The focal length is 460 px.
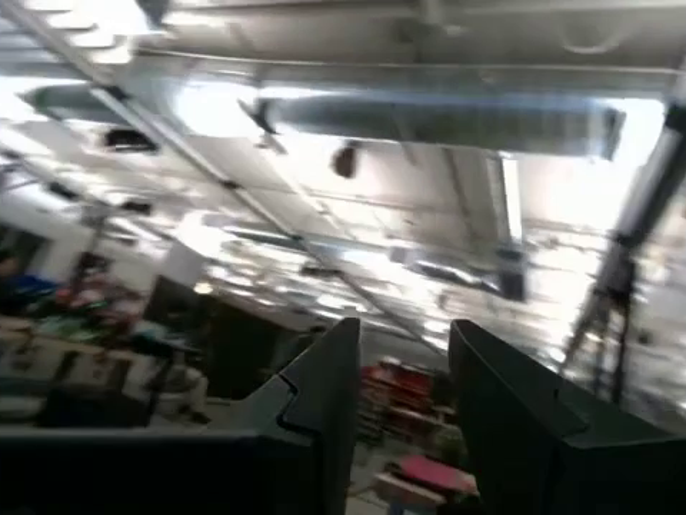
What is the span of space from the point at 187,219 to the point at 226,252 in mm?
528

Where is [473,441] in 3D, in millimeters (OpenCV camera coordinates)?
(25, 35, 87)

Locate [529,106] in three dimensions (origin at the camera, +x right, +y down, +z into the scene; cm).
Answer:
(91.7, -74.1, 222.0)

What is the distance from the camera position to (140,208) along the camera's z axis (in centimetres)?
493.4

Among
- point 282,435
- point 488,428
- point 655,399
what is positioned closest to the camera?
point 282,435

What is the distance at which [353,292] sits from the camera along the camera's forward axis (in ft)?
17.092

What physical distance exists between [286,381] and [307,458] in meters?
0.023

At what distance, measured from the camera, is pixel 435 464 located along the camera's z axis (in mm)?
2006

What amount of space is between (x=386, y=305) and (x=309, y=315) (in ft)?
2.804

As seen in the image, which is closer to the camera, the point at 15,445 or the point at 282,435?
the point at 15,445

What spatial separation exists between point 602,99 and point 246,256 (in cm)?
386.0

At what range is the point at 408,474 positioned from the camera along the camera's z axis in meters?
1.794

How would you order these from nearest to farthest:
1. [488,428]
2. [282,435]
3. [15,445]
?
[15,445] → [282,435] → [488,428]

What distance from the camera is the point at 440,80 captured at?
231.7cm

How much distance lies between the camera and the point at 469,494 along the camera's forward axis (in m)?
1.672

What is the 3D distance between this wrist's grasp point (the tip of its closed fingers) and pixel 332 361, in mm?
33

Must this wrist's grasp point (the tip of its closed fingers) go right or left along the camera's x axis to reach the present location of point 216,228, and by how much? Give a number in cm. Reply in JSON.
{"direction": "left", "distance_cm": 137.3}

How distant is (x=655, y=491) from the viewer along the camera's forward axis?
0.134 ft

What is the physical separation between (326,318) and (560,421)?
511.2 centimetres

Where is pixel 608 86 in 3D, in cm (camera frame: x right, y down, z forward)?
(118.1, -76.2, 198.6)

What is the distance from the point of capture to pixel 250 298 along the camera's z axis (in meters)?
5.025

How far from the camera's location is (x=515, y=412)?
6.8 centimetres

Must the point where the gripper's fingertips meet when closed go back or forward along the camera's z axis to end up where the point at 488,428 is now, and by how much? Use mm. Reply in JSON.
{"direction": "back", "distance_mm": 29}

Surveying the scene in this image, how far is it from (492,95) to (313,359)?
244.1cm

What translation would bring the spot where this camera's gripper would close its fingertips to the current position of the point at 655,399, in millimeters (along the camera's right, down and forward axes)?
(2963, 1338, 4085)

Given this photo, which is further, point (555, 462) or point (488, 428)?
point (488, 428)

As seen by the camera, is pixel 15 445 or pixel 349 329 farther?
pixel 349 329
